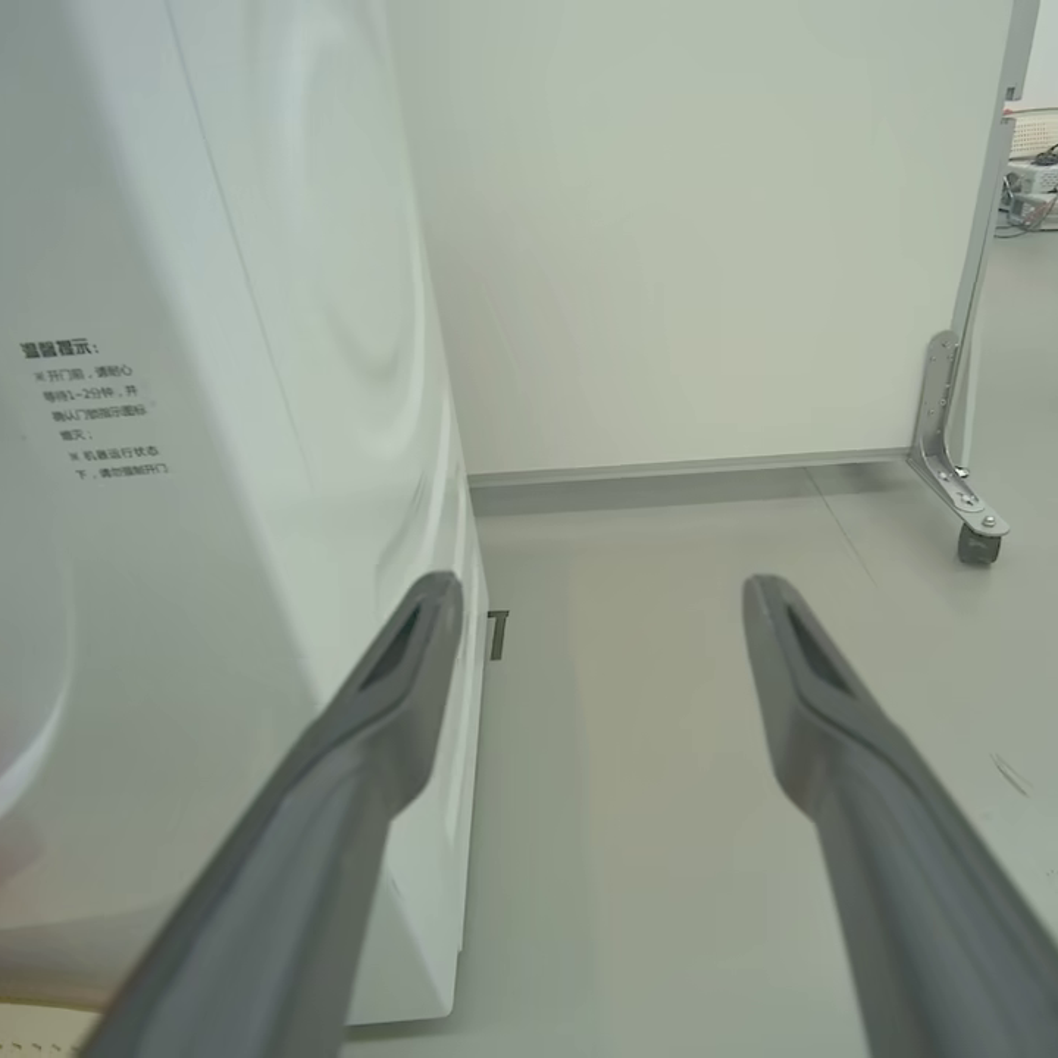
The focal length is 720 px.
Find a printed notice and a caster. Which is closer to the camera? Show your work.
Printed notice: at (87, 387), depth: about 21.2 cm
Caster: at (976, 553), depth: about 88.1 cm
Depths: 21.2 < 88.1
Closer: printed notice
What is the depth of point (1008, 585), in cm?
84.7
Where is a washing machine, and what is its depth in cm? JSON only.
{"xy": [28, 237], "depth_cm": 18.8}
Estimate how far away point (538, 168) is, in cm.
77.5
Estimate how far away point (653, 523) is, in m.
1.02
